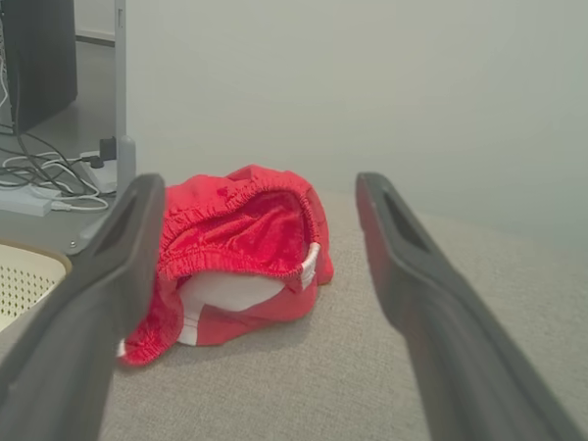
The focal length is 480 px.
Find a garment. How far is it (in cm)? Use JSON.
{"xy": [239, 239], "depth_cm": 30.2}
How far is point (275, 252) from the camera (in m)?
0.310
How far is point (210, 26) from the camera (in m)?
0.863
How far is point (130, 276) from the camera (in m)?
0.077
